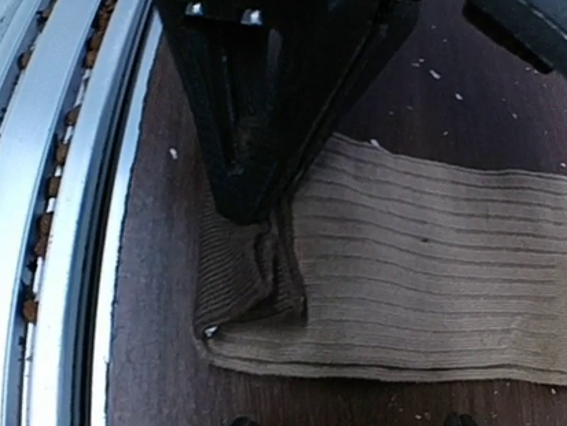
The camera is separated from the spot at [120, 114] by 17 centimetres.
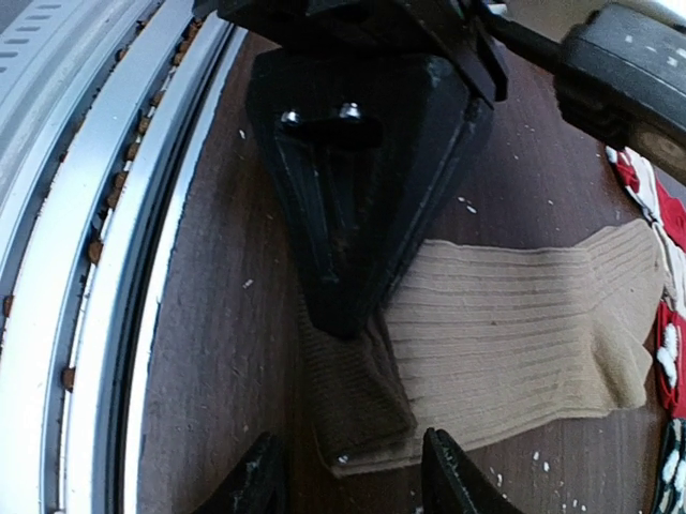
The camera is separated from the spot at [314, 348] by 11 centimetres.
